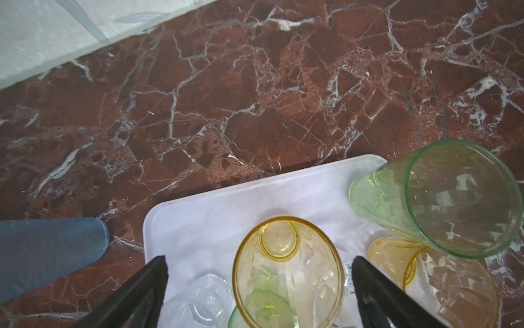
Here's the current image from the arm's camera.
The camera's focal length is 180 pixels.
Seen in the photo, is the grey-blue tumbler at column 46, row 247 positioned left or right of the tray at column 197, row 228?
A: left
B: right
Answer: A: left
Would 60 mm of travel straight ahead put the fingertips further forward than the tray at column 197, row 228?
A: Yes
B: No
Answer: B: No
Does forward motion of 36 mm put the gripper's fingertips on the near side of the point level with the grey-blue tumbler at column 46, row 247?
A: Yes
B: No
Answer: A: Yes
